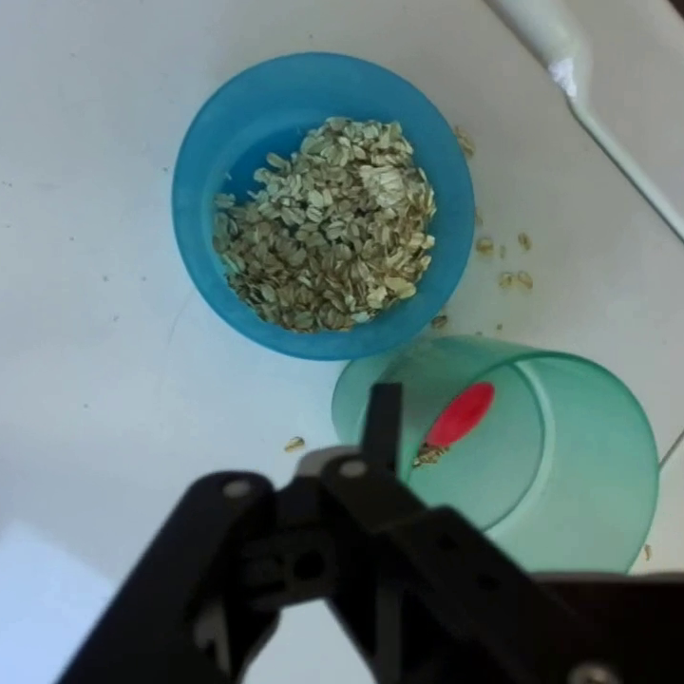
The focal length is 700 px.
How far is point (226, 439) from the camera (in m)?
0.313
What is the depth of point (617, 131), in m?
0.366
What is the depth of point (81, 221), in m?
0.286
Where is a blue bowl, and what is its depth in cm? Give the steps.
Pixel: (299, 88)
Opposite edges: (323, 53), (323, 359)
Size in pixels = 359 - 53 = 306 px
Real size ≈ 12.2 cm
Depth = focal length · real size / size in pixels = 700 · 12.2 / 306 = 27.9 cm
